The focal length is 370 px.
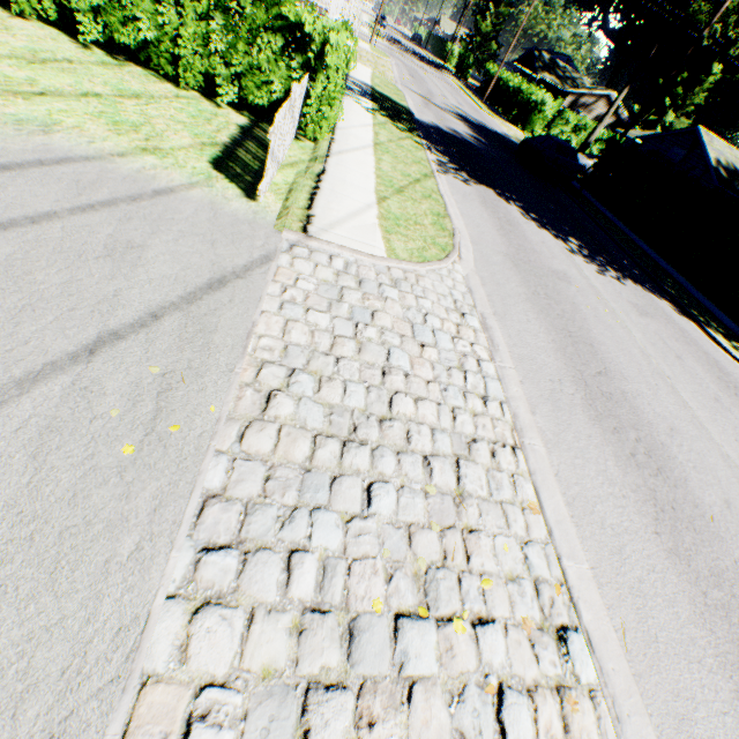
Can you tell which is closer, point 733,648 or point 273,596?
point 273,596

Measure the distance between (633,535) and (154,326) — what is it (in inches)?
216

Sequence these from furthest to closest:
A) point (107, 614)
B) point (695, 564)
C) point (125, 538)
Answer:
point (695, 564)
point (125, 538)
point (107, 614)

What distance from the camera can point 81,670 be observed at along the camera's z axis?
190cm

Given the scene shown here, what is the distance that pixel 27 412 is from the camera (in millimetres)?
2598

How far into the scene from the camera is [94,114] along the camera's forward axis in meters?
5.75

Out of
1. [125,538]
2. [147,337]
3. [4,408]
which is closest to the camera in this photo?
[125,538]

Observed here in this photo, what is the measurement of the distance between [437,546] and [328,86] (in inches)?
356

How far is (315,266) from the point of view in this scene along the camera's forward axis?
5262mm

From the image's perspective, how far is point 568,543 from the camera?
3.66 metres

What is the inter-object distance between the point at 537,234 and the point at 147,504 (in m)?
12.1

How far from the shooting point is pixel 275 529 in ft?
8.82

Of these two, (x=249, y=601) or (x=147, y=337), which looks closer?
(x=249, y=601)

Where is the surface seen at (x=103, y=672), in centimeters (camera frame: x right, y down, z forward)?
(-138, 158, 192)

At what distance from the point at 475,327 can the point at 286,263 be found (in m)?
3.00

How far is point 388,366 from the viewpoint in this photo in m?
4.34

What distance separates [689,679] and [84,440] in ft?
17.3

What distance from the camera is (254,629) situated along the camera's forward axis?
2.26 m

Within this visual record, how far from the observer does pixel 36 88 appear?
5.61 m

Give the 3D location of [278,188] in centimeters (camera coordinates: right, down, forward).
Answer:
(-160, -319, 653)

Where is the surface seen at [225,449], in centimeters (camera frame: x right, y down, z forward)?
(-115, 64, 297)

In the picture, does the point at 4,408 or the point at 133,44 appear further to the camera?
the point at 133,44

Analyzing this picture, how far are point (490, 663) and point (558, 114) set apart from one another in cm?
5758
